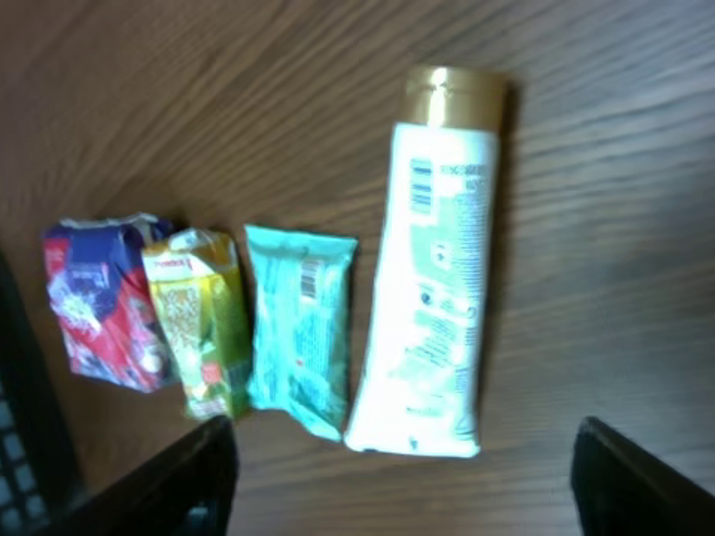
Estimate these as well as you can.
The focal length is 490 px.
If this image were projected onto a thin screen and watched from behind the screen, would the barcode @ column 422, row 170 appear to the right or left of the packet @ column 298, row 259? Left.
In the camera image, if the gripper moves a little to the left, is it moving toward or away from the packet @ column 298, row 259? Toward.
